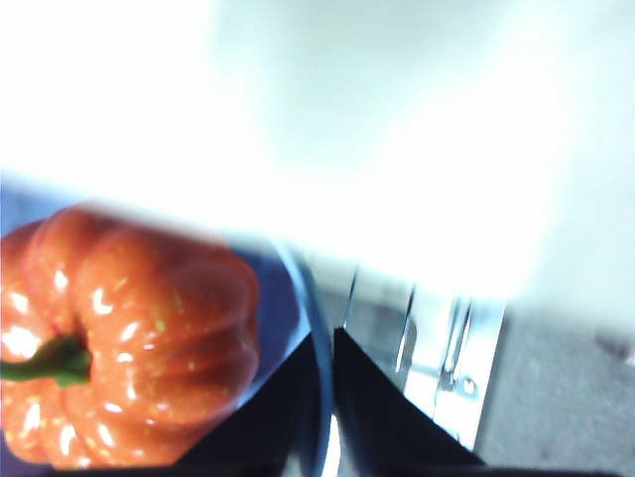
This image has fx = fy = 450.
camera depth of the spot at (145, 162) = 0.19 meters
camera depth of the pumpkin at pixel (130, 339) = 0.09 meters
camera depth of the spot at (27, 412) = 0.10 meters
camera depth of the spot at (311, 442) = 0.10 meters
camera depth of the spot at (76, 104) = 0.21 meters
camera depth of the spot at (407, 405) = 0.08 meters
